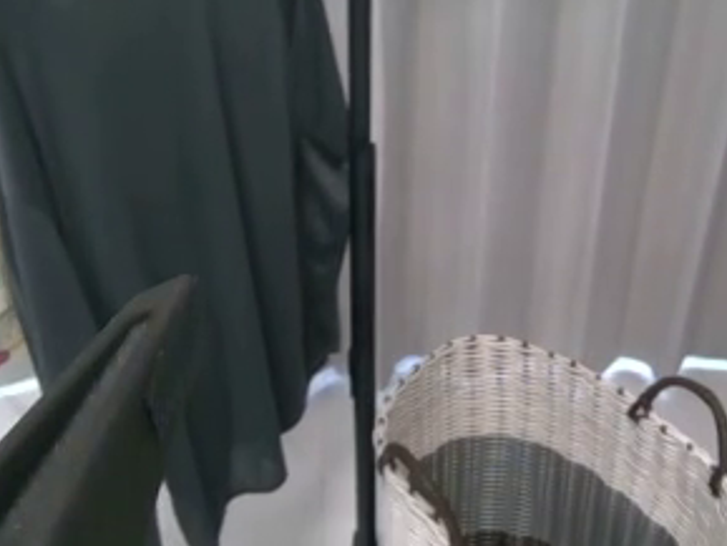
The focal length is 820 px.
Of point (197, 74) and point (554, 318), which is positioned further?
point (554, 318)

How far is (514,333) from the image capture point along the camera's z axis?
5.366 ft

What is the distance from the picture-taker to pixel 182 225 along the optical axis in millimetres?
761

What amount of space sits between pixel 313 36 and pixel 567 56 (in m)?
0.667

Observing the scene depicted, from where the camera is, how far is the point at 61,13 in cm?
63.9

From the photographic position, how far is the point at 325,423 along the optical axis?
1547mm

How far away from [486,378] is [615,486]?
213 mm

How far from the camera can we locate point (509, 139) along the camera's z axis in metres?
1.418

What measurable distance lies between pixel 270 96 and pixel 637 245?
37.70 inches

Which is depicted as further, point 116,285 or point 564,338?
point 564,338

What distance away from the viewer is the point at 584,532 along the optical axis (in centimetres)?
103.7

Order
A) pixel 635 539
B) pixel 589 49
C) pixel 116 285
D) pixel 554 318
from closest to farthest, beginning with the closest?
1. pixel 116 285
2. pixel 635 539
3. pixel 589 49
4. pixel 554 318

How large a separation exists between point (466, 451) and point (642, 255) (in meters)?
0.667

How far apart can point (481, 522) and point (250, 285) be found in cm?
52.4

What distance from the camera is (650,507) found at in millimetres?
924

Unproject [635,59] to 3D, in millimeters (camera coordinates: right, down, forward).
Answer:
(454, -357, 1336)

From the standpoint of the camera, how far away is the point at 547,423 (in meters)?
1.036

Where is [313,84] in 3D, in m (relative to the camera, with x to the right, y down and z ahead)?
(-0.048, -0.189, 0.838)

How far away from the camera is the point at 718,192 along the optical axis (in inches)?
57.73

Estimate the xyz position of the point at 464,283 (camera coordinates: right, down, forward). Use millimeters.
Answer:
(198, 20, 1573)

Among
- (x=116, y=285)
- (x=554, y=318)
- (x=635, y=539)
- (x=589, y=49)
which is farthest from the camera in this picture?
(x=554, y=318)

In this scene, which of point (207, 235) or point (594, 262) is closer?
point (207, 235)

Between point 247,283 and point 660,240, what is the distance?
967 mm
